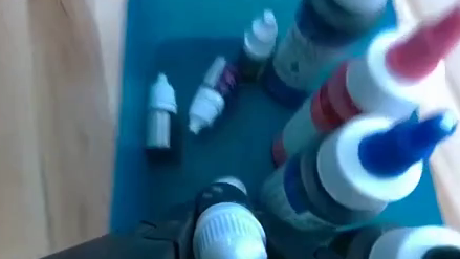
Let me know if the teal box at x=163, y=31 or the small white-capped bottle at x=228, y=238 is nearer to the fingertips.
The small white-capped bottle.

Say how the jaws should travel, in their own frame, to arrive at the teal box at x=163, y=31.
Left 2.9 cm; up 5.5 cm; forward 14.2 cm.

